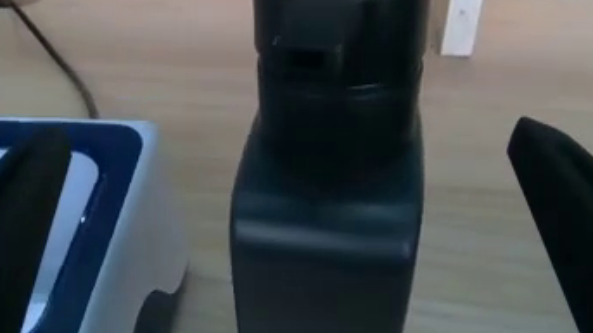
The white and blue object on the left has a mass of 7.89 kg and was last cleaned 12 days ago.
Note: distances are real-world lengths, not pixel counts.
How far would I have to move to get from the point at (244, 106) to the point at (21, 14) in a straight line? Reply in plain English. 194 millimeters
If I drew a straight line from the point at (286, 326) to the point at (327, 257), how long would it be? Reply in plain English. It's about 22 millimeters.
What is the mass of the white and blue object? 7.89 kg
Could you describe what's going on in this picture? A large, smooth black object fills the middle of the view, above a pale wood-grain surface. Dark, pointed gripper fingers come in from the left and right edges. Part of a white and dark blue object is on the left, with a thin dark cord behind it.
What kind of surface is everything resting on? A light wood-grain surface
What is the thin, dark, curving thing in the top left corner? A cord or cable
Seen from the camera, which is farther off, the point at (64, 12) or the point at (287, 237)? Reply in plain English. The point at (64, 12) is the farther one.
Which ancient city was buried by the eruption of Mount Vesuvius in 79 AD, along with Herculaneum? Pompeii
